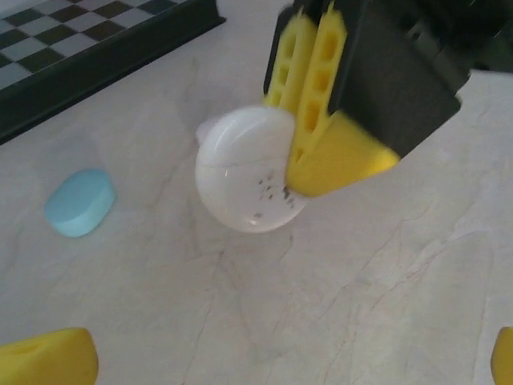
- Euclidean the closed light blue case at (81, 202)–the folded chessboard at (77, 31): 27.0 centimetres
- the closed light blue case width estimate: 5.8 centimetres
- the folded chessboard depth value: 46.1 centimetres
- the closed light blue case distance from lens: 30.7 centimetres
